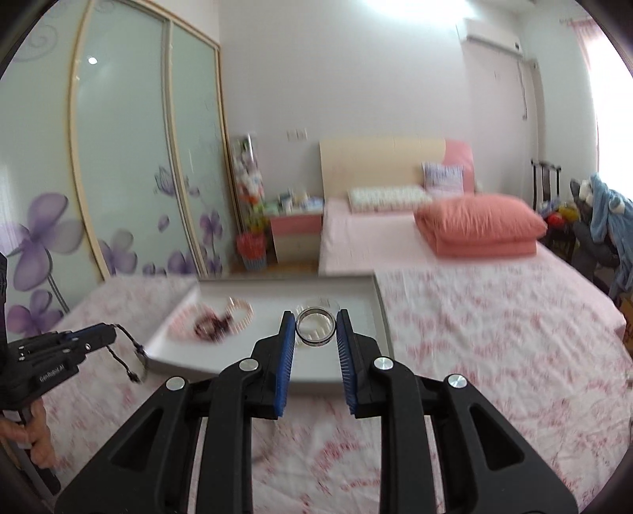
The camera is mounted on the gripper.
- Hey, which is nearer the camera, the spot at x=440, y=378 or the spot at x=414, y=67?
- The spot at x=440, y=378.
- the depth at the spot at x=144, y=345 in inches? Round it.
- Roughly 11 inches.
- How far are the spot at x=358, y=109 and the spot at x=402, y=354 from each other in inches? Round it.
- Roughly 87 inches.
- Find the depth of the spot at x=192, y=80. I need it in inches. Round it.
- Roughly 55 inches.
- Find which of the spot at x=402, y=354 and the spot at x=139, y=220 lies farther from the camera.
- The spot at x=139, y=220.
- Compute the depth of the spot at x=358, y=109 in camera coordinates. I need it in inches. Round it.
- Roughly 75 inches.
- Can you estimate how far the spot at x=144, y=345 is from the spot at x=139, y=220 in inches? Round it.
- Roughly 45 inches.
